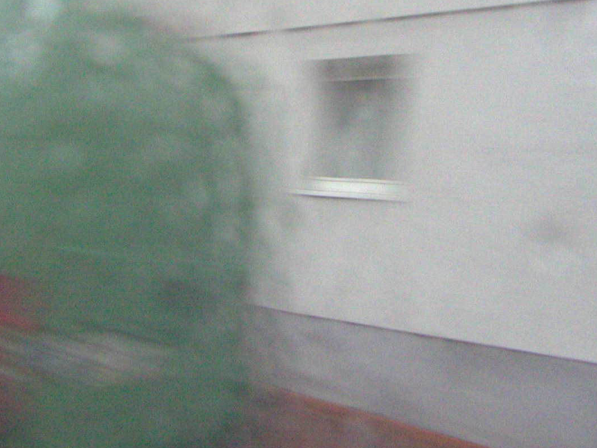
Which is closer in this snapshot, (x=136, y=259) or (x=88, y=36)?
(x=88, y=36)

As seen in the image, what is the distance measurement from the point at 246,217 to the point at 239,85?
0.68 m

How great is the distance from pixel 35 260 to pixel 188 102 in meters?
1.07

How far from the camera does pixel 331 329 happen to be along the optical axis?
17.3 feet

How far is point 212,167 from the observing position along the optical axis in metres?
2.67

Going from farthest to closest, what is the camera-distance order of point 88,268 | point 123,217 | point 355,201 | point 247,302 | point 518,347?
point 355,201 → point 518,347 → point 247,302 → point 123,217 → point 88,268

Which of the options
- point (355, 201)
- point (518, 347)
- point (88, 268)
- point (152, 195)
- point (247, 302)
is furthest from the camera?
point (355, 201)

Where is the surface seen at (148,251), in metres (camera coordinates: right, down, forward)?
(-0.62, 0.11, 2.25)

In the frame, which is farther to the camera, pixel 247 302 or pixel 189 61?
pixel 247 302

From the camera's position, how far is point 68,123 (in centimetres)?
189

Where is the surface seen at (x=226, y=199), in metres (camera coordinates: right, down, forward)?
(-0.37, -0.12, 2.80)

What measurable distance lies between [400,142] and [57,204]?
13.1 feet

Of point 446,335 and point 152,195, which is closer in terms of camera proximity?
point 152,195

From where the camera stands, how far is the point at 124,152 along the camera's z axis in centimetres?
217

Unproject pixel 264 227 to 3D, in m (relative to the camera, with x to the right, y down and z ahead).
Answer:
(-0.20, 0.02, 3.13)

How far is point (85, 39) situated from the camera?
1985 mm

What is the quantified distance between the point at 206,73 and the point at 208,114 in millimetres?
188

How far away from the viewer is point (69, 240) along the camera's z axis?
1.88m

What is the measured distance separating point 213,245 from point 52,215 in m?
0.96

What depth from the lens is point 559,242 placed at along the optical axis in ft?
15.1

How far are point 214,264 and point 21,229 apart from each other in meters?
1.11

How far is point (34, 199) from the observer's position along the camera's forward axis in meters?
1.75

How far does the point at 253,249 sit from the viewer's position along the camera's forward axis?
3.03 metres
